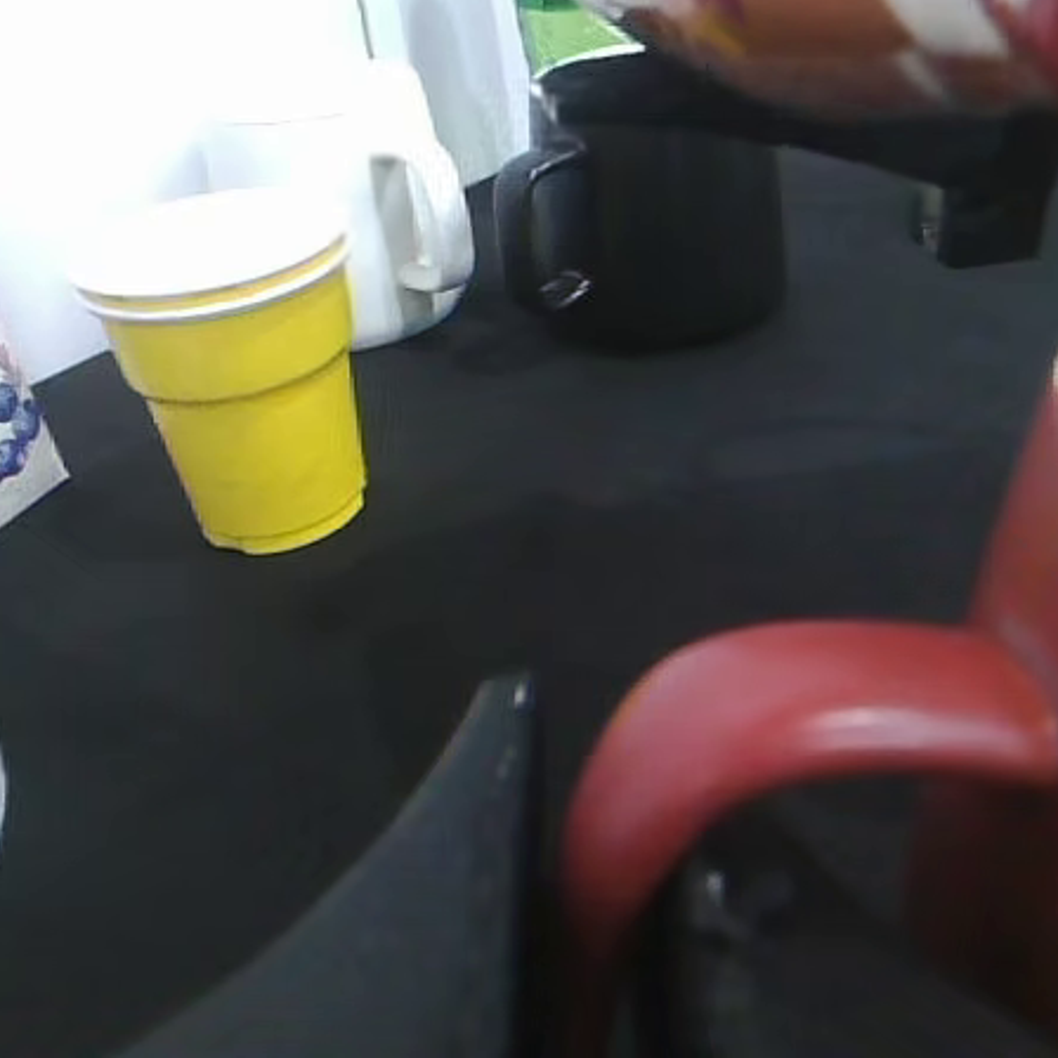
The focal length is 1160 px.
Since the black mug at column 664, row 234 won't move, the white mug at column 364, row 187 must go to the right in the image to meet it.
Left/right direction to push the yellow paper cup to the black mug at column 664, row 234: right.
The way the white mug at column 364, row 187 must go, vertically in the frame, to land at the yellow paper cup is down.
